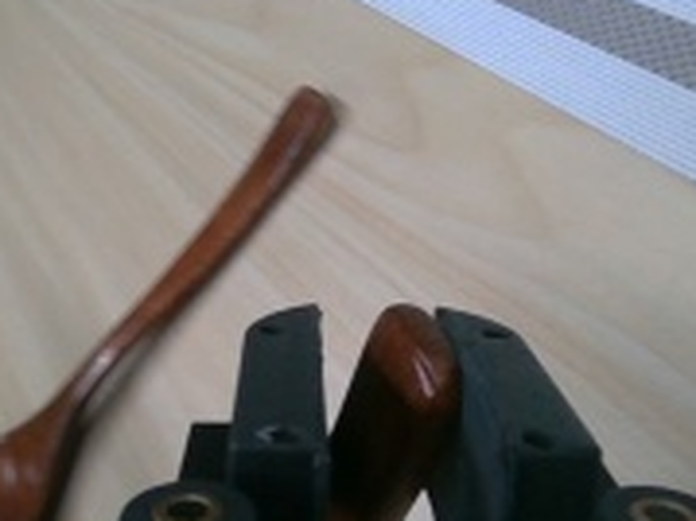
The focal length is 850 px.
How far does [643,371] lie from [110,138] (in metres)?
0.191

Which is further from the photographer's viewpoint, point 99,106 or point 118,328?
point 99,106

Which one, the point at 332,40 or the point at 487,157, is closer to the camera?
the point at 487,157

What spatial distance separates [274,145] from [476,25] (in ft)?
0.186

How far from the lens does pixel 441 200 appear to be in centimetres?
18.7

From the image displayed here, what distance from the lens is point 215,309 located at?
8.52 inches

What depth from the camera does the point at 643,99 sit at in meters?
0.168

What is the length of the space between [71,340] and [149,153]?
0.203ft

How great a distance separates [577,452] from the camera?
74mm

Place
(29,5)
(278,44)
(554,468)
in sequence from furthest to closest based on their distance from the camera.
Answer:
1. (29,5)
2. (278,44)
3. (554,468)

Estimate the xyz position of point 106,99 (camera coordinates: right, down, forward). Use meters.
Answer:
(-0.083, -0.055, 0.287)

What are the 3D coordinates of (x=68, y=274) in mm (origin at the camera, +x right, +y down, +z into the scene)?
(-89, 4, 262)

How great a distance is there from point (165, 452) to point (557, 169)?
0.378ft

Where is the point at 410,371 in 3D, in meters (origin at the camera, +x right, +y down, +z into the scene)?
(0.007, 0.012, 0.092)

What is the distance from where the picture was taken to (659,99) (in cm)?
16.6

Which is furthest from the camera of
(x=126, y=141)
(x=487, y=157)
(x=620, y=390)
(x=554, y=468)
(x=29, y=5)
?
(x=29, y=5)

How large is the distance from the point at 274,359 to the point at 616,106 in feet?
0.353

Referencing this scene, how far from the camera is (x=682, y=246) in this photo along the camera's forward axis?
0.153 m

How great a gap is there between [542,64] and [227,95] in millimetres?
98

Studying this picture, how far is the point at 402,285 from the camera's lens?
0.185 meters

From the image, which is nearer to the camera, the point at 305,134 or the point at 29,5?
the point at 305,134

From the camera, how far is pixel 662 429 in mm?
142

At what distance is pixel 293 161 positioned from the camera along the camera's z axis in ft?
0.703
